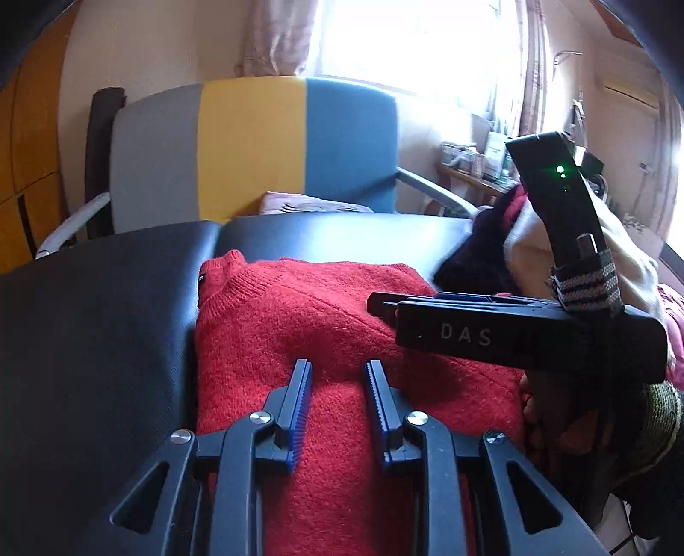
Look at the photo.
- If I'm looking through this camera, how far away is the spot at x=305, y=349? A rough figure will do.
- Approximately 12 centimeters.
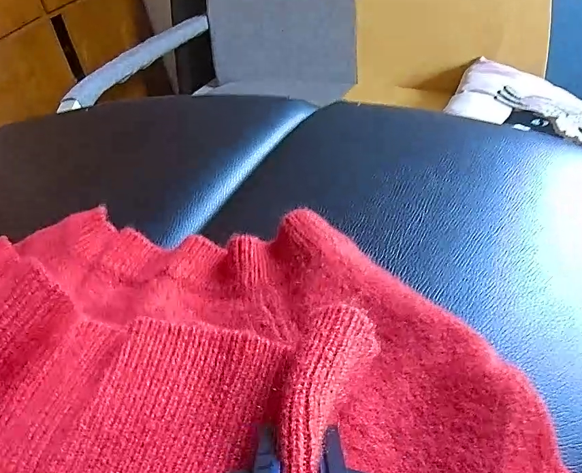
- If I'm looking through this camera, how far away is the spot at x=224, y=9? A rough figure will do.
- Approximately 89 centimeters.
